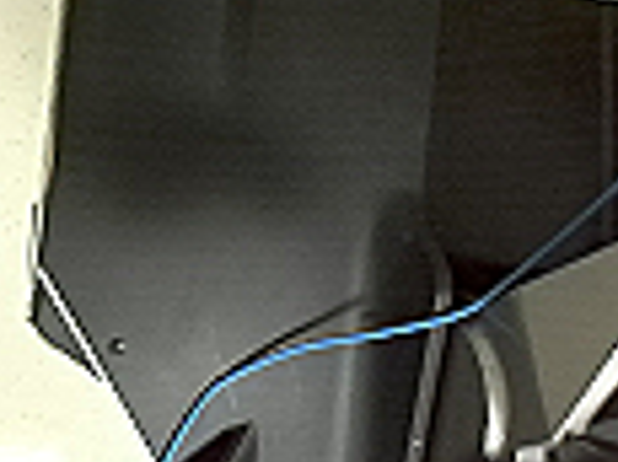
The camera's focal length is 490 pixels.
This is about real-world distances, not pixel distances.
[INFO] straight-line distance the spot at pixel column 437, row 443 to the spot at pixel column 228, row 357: 5.1 inches
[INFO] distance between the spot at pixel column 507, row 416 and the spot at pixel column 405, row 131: 7.0 inches
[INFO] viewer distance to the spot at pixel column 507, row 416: 9.4 inches
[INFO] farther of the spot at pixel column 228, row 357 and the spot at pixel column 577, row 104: the spot at pixel column 577, row 104
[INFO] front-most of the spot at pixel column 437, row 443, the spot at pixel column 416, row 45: the spot at pixel column 437, row 443
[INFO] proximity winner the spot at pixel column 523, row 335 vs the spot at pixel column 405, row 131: the spot at pixel column 523, row 335
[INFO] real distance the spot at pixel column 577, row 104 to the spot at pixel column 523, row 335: 9.7 inches
